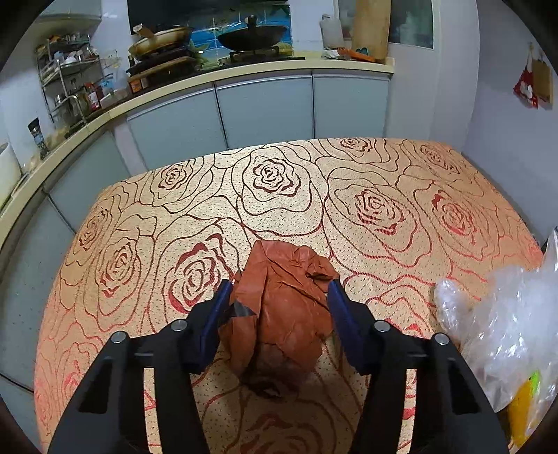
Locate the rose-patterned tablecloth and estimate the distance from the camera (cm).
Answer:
(279, 188), 22.2 cm

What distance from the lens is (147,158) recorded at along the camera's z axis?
724mm

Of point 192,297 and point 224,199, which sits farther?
point 224,199

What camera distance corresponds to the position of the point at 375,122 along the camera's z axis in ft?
2.752

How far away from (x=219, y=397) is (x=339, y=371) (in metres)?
0.073

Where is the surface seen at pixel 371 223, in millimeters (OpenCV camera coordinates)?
(82, -8, 179)

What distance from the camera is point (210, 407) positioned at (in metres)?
0.092

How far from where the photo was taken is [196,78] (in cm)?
56.8

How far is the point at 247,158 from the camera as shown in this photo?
0.889 ft

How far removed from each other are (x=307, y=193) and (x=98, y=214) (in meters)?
0.301

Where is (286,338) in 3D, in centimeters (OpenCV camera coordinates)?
(0.4, 5.1, 9.5)

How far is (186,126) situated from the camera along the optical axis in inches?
26.98

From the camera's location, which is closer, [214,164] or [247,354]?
[247,354]

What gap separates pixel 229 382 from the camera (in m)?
0.104

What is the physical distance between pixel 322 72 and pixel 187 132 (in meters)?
0.567

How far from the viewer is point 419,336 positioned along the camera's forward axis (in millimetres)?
108

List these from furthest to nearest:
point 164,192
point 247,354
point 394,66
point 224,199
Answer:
point 394,66, point 164,192, point 224,199, point 247,354

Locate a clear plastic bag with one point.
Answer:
(502,314)

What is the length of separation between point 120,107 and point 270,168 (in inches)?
29.58

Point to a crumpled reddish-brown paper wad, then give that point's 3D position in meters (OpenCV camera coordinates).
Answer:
(282,307), at (0.002, 0.038, 0.103)
